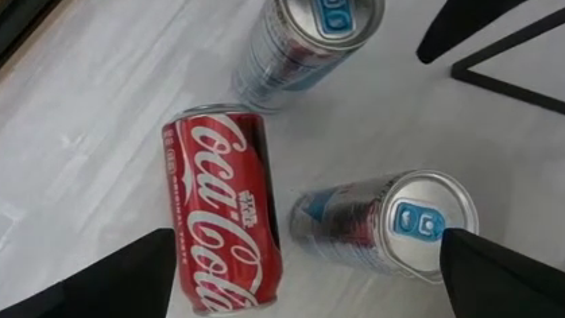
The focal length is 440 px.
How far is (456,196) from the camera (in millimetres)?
209

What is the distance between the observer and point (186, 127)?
251mm

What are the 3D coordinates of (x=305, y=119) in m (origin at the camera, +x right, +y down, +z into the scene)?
(0.017, -0.030, 0.337)

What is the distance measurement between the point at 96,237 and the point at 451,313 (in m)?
0.277

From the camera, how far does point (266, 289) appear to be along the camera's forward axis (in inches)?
9.92

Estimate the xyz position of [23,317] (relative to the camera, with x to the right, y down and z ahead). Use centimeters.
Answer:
(-3.8, 2.3, 6.1)

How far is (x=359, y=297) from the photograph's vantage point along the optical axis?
1.089 ft

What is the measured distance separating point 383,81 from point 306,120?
7.5cm

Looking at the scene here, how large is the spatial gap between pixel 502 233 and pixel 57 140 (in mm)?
356

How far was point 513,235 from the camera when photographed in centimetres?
37.6

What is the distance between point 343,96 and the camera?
34.8 cm

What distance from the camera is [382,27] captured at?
14.34 inches

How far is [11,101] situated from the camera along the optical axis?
11.08 inches

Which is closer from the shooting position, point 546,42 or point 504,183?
point 504,183

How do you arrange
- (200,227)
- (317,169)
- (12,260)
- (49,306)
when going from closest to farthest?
(49,306) < (200,227) < (12,260) < (317,169)

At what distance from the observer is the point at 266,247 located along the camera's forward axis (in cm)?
25.3

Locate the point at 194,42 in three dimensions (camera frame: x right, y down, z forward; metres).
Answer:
(-0.065, -0.086, 0.320)

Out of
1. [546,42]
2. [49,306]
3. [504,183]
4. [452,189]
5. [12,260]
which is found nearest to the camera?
[49,306]

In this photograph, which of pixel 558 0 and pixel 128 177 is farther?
pixel 558 0

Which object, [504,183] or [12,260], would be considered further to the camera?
[504,183]

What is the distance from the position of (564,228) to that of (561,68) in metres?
0.146

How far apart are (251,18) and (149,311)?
28.3 centimetres
